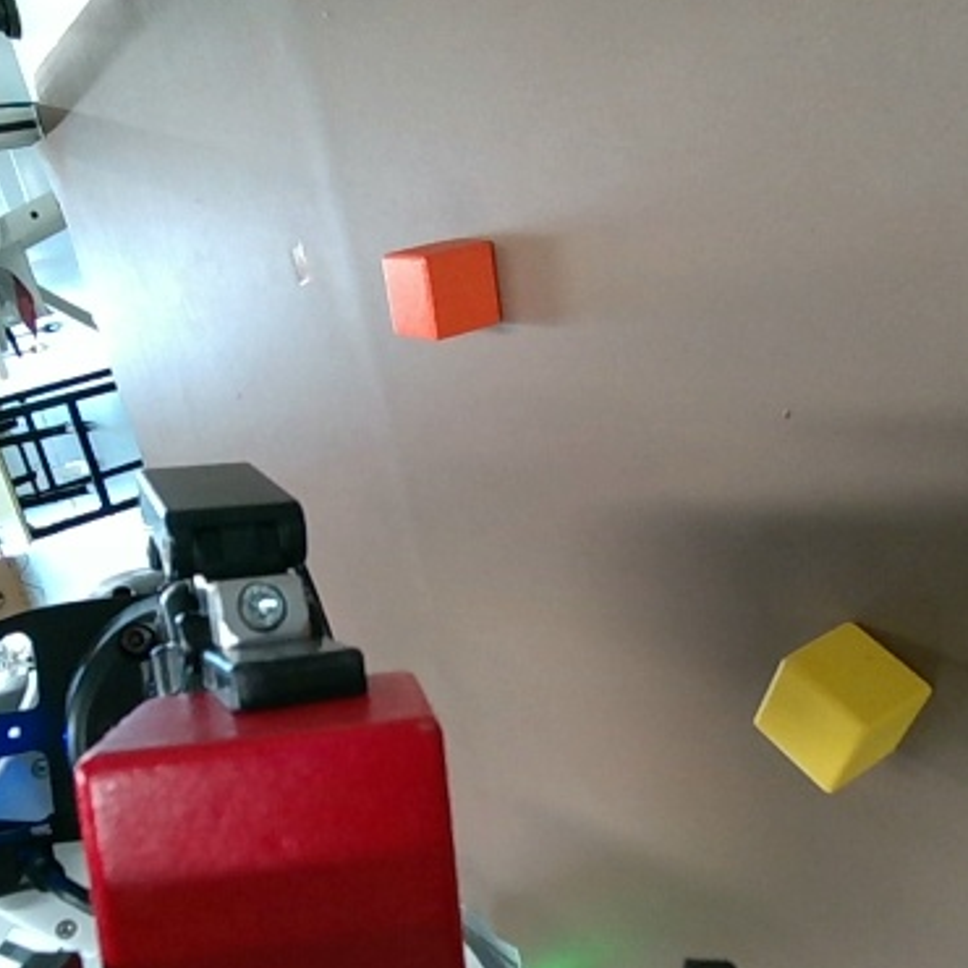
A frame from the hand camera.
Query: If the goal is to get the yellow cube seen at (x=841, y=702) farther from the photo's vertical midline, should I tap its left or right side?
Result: Left.
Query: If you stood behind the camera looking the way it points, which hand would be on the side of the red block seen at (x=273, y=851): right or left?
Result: Left.
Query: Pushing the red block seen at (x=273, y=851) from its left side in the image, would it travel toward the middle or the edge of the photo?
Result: The middle.
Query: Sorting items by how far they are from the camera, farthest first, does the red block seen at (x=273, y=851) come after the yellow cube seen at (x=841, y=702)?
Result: Yes.
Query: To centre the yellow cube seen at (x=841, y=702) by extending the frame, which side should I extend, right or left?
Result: Right.
